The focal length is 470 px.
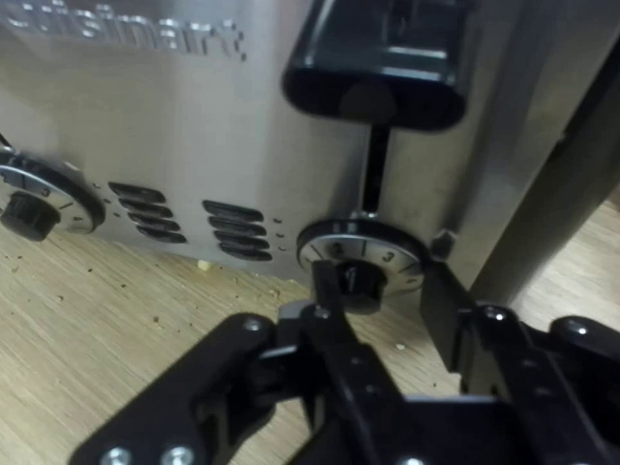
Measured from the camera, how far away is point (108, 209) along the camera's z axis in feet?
0.67

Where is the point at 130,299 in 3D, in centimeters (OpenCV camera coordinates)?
(-8.7, 3.3, 22.6)

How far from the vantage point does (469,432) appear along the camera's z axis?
0.287 ft

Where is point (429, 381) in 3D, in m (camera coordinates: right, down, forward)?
(0.051, 0.063, 0.202)

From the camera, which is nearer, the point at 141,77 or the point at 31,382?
the point at 141,77

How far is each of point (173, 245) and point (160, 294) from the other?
2.8cm

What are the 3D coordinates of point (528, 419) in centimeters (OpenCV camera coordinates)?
(3.7, 3.2, 8.1)

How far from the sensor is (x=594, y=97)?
0.329ft

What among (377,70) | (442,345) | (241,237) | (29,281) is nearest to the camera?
(377,70)

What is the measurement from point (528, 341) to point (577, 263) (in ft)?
0.47

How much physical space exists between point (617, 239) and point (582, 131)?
156 millimetres

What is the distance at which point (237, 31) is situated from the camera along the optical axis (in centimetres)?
11.0

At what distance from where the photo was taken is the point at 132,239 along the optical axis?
223mm

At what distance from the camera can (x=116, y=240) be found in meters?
0.23

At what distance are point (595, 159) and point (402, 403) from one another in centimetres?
7.7

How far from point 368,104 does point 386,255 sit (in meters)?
0.08

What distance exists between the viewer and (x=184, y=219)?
191 millimetres

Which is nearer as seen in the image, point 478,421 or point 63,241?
point 478,421

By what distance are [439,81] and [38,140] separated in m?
0.15

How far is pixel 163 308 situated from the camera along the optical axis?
8.81 inches

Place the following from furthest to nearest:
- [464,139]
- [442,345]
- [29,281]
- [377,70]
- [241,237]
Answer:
1. [29,281]
2. [241,237]
3. [442,345]
4. [464,139]
5. [377,70]

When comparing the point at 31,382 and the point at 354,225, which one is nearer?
the point at 354,225

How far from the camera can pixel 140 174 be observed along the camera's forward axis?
172mm
